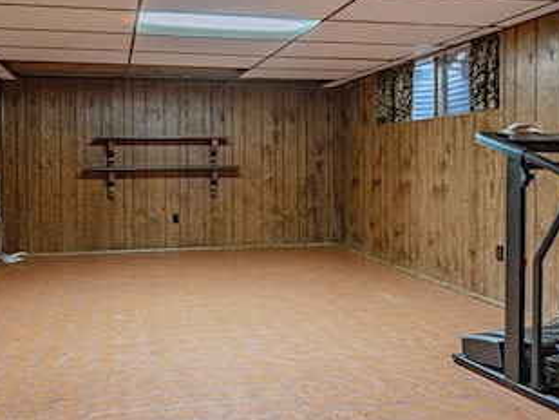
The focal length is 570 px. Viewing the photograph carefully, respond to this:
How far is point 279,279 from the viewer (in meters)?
5.20

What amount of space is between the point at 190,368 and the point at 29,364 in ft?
2.78

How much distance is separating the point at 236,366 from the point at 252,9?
209cm

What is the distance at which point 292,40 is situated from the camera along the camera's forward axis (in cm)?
429

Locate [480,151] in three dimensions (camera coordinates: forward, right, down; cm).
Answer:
(451, 149, -45)

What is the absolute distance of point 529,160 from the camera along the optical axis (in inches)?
105

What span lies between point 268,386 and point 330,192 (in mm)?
4691

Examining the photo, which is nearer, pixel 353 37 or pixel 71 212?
pixel 353 37

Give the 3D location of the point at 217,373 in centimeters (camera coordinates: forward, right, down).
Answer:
(287, -32, 82)

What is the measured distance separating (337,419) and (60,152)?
194 inches

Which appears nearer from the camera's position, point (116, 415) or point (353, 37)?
point (116, 415)

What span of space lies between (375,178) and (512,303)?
350 centimetres

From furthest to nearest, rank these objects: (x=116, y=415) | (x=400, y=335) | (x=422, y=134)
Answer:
(x=422, y=134) → (x=400, y=335) → (x=116, y=415)

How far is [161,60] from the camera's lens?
507 cm

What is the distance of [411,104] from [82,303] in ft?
11.3

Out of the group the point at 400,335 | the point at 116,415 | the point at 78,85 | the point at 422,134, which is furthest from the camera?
the point at 78,85

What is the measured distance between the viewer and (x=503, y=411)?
257 centimetres

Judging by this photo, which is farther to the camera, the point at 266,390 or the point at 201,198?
the point at 201,198

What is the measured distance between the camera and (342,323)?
3.85 metres

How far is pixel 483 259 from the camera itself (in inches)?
180

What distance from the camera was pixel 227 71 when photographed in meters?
5.89

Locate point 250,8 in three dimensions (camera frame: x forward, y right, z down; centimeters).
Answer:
(339, -18, -122)

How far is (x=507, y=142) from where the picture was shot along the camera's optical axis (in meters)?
2.79
